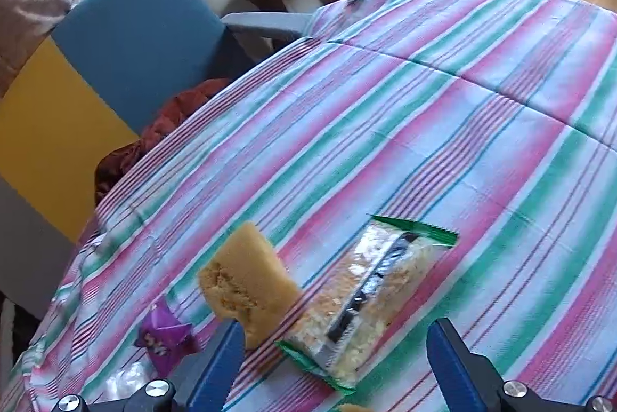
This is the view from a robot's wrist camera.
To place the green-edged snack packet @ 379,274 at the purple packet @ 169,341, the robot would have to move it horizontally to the left in the image.
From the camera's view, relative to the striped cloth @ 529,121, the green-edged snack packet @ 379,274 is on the left.
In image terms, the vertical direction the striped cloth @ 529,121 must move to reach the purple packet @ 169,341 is down.
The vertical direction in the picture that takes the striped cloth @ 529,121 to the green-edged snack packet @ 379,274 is down.
